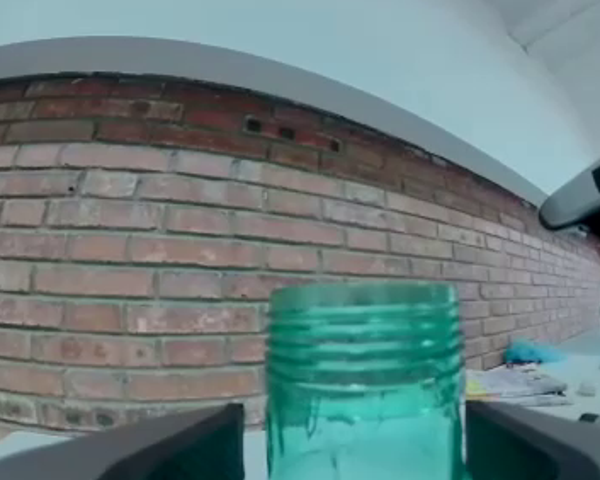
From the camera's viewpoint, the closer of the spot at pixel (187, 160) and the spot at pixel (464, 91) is the spot at pixel (187, 160).
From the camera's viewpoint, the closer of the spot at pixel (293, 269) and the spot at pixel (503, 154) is the spot at pixel (293, 269).
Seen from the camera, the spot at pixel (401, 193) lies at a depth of 25.8 inches.
